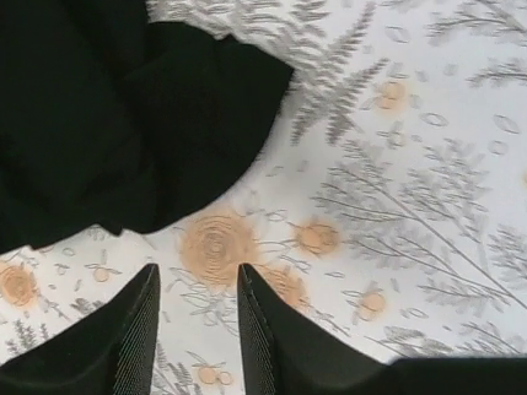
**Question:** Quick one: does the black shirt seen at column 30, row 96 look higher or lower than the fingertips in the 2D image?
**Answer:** In the 2D image, the black shirt seen at column 30, row 96 appears higher than the fingertips.

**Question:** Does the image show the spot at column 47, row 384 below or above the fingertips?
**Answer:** In the image, the spot at column 47, row 384 is below the fingertips.

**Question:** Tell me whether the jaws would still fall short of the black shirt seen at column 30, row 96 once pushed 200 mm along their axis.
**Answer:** no

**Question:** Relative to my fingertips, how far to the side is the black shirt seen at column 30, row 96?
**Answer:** Just about 94 mm left.

